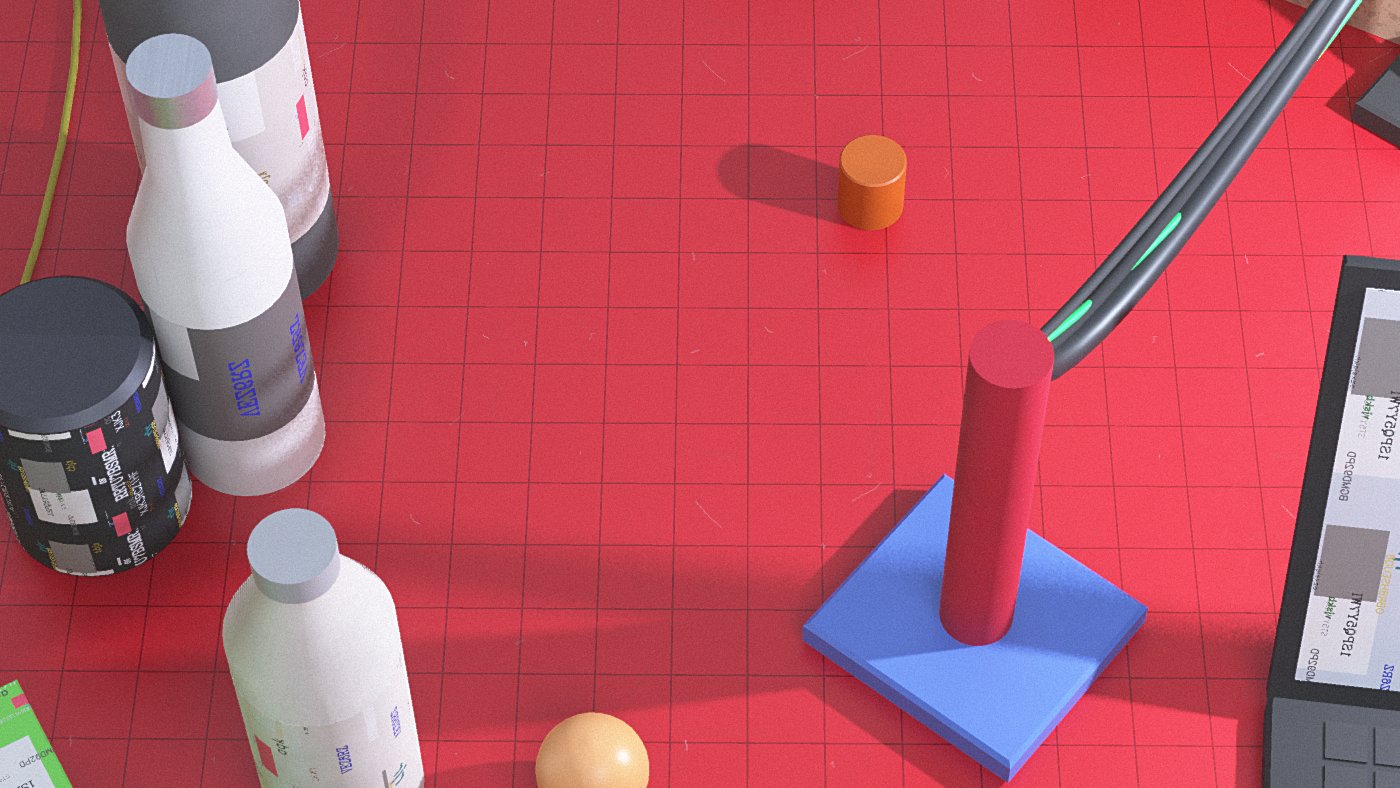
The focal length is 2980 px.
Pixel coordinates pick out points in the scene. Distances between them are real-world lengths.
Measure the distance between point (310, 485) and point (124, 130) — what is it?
0.214 meters

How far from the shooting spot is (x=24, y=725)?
109.2cm

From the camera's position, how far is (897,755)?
1151mm

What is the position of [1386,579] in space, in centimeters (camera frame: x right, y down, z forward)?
(25.7, 7.0, 111.8)

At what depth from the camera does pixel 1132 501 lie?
121.7 cm

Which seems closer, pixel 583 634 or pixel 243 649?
pixel 243 649

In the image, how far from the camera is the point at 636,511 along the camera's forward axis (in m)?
1.216

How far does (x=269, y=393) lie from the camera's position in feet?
3.839

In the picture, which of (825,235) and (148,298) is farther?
(825,235)

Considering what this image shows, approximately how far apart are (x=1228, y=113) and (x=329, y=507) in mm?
397

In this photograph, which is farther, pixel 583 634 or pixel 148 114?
pixel 583 634

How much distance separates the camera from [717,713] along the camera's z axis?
1162mm

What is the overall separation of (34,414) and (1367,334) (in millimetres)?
490

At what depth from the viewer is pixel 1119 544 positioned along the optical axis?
1.205m

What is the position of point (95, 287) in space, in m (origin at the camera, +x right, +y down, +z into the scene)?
(-0.232, -0.041, 1.145)

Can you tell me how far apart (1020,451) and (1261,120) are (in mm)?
163

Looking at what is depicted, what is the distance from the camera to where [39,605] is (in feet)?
3.909
